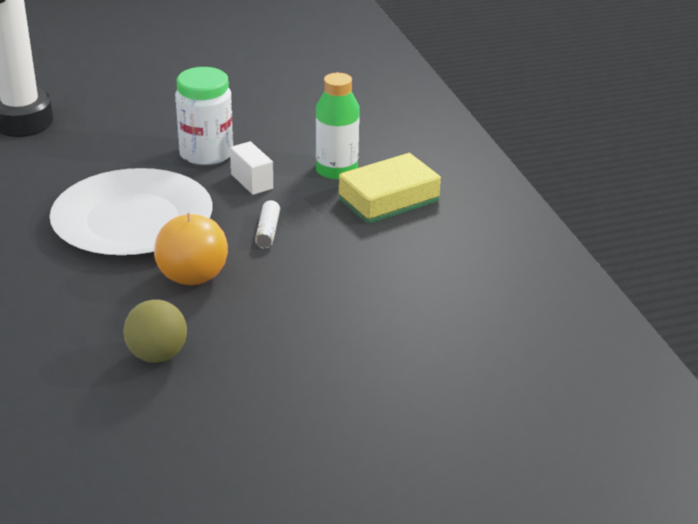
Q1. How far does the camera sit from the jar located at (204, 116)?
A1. 1.35m.

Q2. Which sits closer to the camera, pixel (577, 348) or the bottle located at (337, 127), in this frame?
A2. Pixel (577, 348).

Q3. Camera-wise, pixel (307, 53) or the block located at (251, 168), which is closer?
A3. The block located at (251, 168).

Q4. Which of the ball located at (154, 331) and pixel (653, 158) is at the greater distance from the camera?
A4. Pixel (653, 158).

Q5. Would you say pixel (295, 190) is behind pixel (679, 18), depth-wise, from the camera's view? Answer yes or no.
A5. No.

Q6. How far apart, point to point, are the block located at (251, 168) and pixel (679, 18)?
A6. 2.89m.

